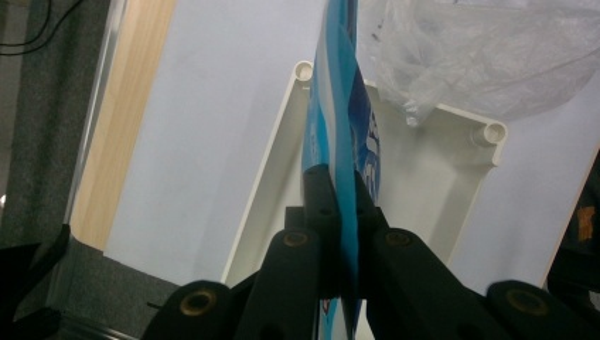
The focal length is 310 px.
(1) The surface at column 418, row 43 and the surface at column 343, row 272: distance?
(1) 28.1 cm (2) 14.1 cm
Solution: (1)
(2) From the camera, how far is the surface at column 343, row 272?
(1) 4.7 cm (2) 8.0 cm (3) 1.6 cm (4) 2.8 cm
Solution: (2)
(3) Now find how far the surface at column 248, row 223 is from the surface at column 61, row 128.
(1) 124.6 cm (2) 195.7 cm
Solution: (1)
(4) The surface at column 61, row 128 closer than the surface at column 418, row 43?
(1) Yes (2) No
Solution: (2)
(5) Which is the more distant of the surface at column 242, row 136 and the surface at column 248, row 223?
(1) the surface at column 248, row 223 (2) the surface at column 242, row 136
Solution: (2)
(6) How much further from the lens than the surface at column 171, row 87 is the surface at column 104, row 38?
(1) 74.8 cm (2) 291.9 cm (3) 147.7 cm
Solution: (1)
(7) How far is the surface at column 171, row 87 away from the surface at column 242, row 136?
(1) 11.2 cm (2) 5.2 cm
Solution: (1)
